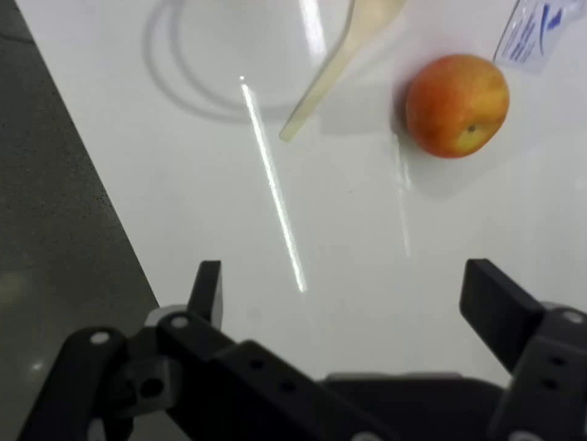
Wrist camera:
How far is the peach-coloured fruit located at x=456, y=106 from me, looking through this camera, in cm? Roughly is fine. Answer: 33
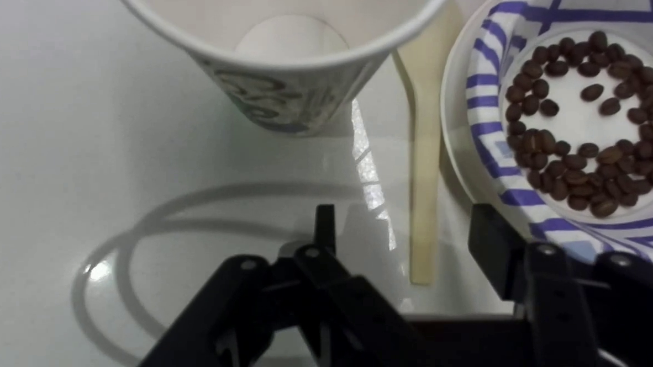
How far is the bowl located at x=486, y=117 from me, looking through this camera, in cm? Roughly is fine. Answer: 17
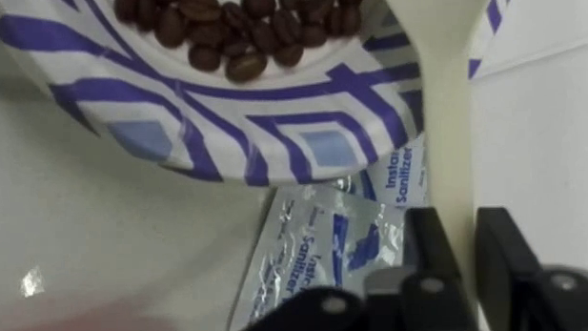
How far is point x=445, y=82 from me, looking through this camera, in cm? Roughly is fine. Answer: 18
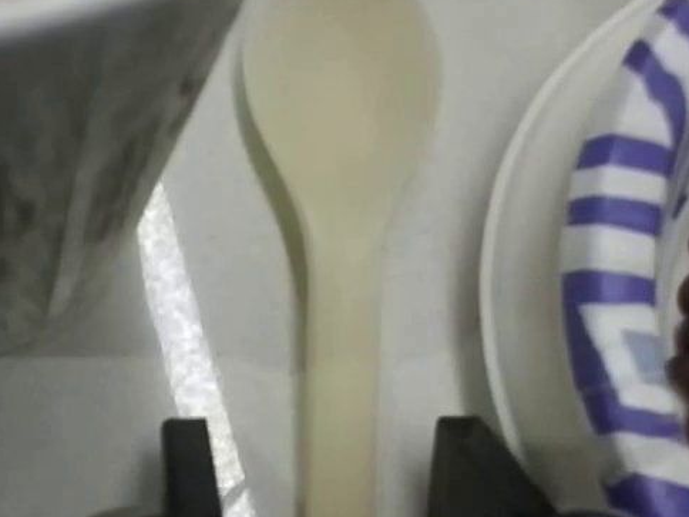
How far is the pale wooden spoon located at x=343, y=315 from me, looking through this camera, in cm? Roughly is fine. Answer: 19
